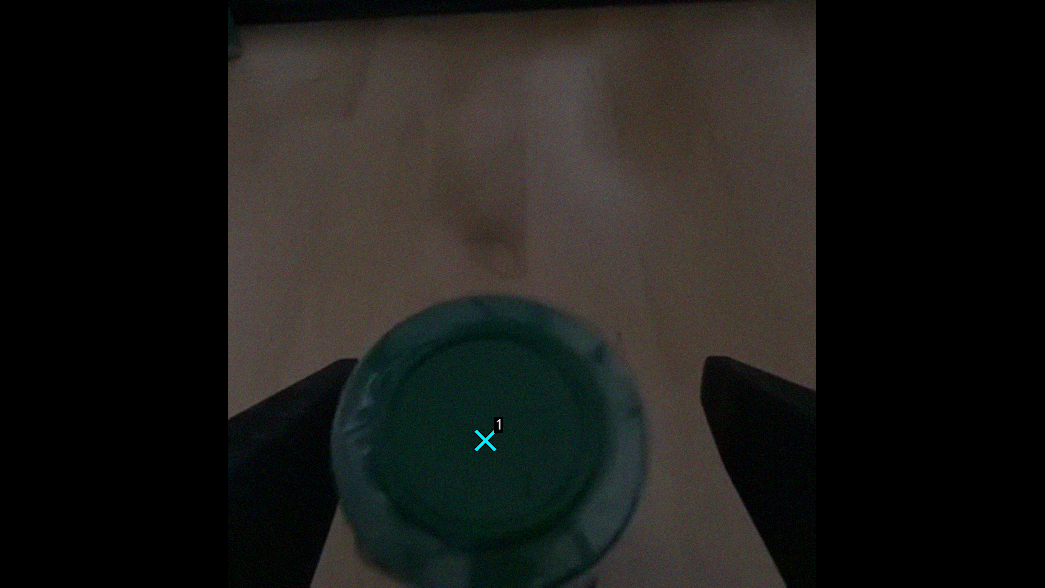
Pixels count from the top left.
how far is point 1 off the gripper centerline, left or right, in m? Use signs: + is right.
-0.010
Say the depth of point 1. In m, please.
0.073
